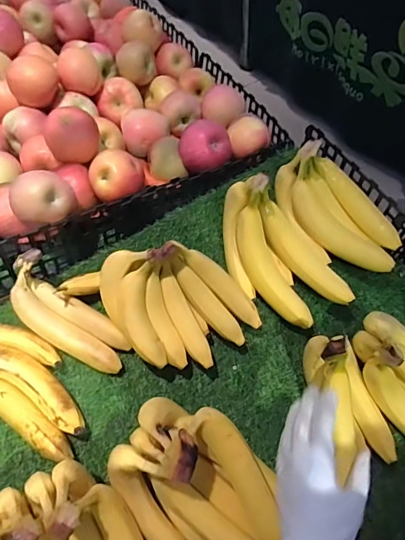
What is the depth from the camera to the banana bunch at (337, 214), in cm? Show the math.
Opposite edges: (291, 160), (387, 272)
Actual size across the view: about 23.4 cm
Apparent size = sqrt((387 - 291)^2 + (272 - 160)^2) = 148 px
Focal length: about 420 px
Distance = focal length * actual size / apparent size = 420 * 23.4 / 148 = 66.4 cm
